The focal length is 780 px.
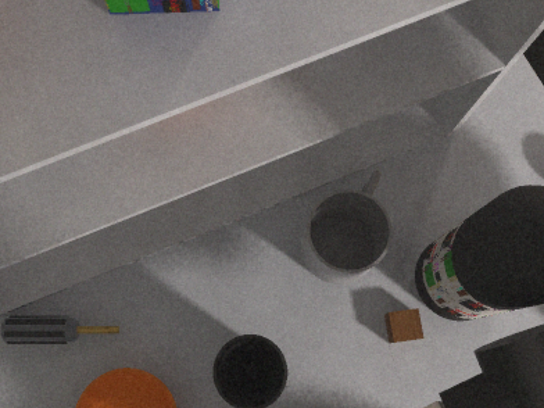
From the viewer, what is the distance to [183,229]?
0.805 metres

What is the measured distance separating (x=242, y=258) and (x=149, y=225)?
0.103m

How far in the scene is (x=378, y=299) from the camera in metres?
0.804

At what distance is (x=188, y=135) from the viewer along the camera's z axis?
2.055 ft

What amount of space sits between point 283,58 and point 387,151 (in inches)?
16.04

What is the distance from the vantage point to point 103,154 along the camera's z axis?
0.622m

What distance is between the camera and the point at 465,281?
0.636m

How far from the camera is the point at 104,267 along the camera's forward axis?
2.610 feet

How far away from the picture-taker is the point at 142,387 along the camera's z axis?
0.773 metres

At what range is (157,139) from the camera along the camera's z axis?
24.61 inches

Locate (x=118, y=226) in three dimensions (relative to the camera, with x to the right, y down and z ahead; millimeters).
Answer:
(-159, 24, 804)

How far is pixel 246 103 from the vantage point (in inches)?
24.92

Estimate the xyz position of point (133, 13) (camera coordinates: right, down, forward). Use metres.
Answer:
(-0.079, -0.109, 0.439)

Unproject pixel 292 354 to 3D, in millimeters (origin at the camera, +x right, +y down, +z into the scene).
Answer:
(20, 152, 790)
